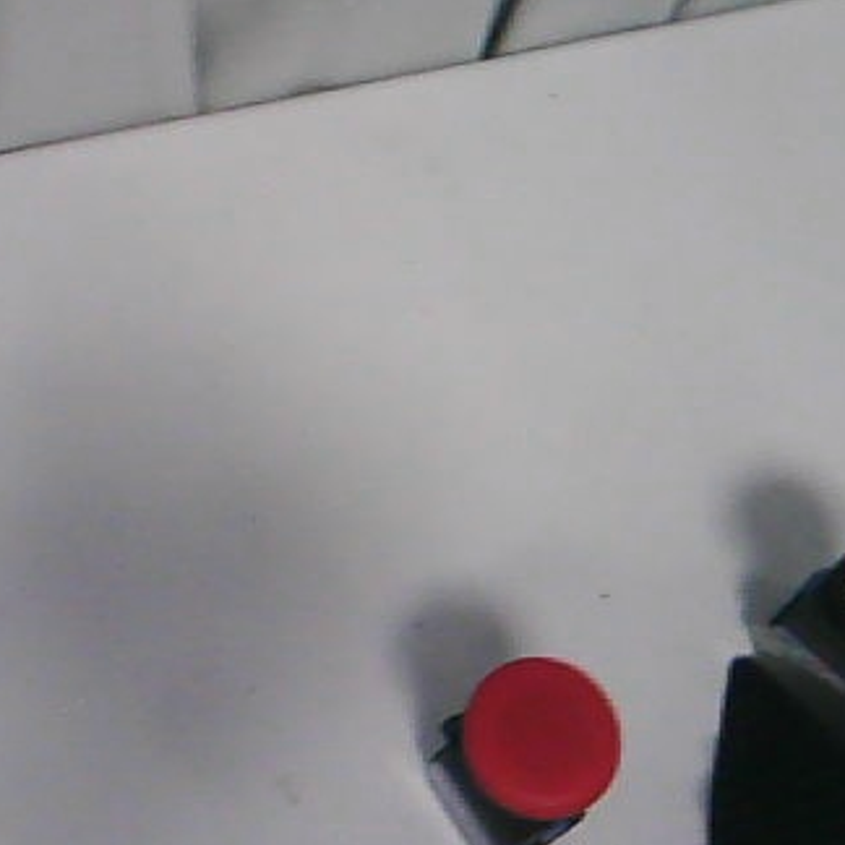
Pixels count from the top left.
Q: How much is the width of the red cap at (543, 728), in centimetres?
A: Roughly 3.5 centimetres.
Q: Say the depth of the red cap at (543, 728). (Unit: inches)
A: Roughly 11.5 inches.
